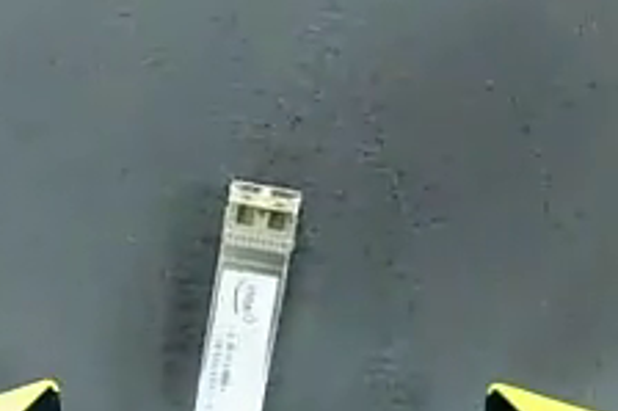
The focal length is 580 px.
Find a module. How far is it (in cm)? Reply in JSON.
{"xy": [238, 337], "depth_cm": 11.0}
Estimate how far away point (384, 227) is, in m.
0.117
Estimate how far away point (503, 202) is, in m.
0.116
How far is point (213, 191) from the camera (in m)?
0.119
